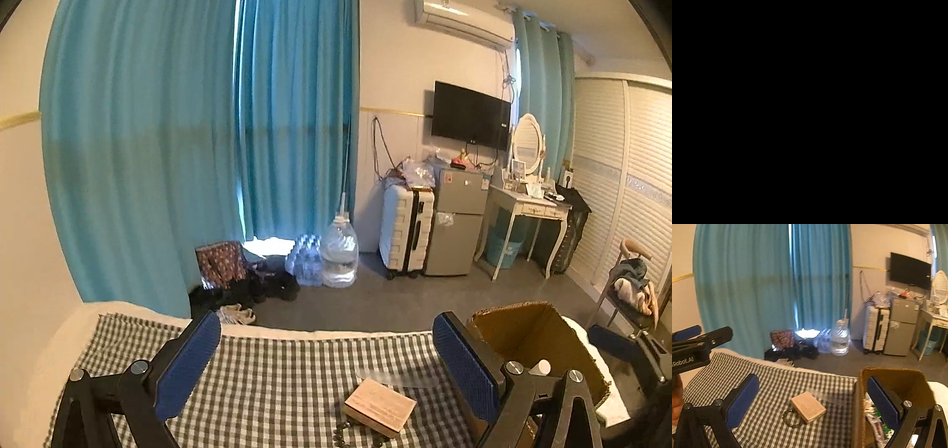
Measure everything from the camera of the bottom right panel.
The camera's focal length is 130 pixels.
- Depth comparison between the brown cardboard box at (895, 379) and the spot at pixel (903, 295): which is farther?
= spot at pixel (903, 295)
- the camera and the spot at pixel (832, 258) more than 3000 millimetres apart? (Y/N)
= N.
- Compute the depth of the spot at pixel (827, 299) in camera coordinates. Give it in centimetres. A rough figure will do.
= 201
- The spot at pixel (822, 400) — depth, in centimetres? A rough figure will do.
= 44
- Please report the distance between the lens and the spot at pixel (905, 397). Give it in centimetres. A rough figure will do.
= 34
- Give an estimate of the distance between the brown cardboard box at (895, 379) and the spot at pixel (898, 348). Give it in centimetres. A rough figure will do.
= 147
